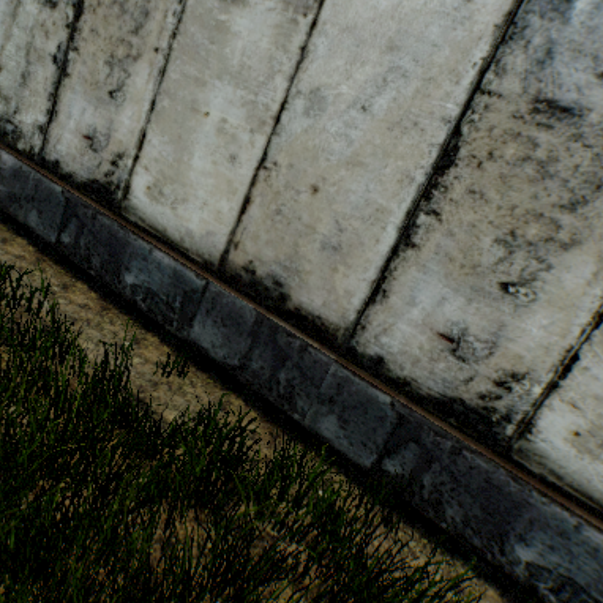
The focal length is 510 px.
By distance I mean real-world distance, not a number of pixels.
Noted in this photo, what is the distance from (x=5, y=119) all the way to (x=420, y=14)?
4.37m

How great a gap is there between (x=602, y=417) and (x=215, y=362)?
275 centimetres

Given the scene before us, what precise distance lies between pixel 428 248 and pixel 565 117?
1.11 meters

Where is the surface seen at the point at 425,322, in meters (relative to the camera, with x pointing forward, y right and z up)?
(3.67, 0.83, -0.13)

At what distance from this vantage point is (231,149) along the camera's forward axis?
3.99 meters

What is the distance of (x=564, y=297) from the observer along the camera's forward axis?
10.9 feet

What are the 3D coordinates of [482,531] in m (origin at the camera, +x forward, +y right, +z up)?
(3.78, 1.18, -1.52)

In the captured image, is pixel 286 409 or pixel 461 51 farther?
pixel 286 409

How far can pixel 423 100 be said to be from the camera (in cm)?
337

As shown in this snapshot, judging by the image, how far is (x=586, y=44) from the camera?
9.80ft

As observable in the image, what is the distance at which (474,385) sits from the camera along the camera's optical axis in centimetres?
363

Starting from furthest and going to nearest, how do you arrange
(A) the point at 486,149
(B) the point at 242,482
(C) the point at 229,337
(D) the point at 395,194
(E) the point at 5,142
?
1. (E) the point at 5,142
2. (C) the point at 229,337
3. (D) the point at 395,194
4. (A) the point at 486,149
5. (B) the point at 242,482

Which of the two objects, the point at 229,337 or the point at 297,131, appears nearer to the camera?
the point at 297,131

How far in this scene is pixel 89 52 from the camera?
4.38 metres

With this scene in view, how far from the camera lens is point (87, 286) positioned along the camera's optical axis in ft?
16.1

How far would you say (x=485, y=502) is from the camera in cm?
373

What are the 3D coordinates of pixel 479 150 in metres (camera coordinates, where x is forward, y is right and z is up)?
(3.31, 1.12, 0.98)

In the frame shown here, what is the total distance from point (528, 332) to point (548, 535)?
4.28 ft

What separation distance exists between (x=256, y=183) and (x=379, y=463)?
2.31m

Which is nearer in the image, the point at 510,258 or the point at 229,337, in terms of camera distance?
the point at 510,258

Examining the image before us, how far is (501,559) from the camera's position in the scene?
377cm

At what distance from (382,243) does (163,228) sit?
78.1 inches

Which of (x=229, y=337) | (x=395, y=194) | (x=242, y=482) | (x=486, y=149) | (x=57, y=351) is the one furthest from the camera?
(x=229, y=337)
